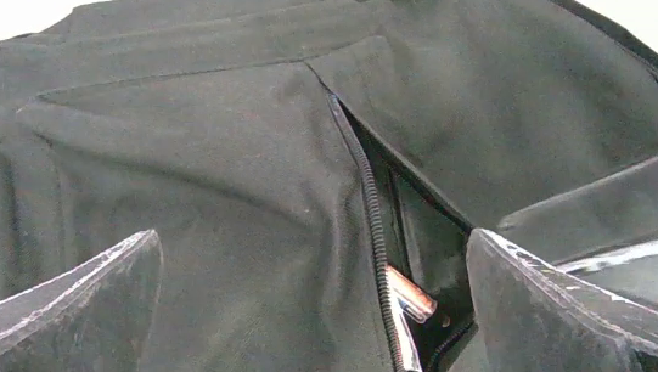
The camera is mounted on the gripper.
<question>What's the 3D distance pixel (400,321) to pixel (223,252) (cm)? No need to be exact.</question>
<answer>Approximately 8 centimeters.</answer>
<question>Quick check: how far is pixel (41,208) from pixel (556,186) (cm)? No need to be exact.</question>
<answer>Approximately 29 centimeters.</answer>
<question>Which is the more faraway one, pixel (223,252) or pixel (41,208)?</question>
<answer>Pixel (41,208).</answer>
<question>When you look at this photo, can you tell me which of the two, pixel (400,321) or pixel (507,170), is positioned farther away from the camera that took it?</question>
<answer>Pixel (507,170).</answer>
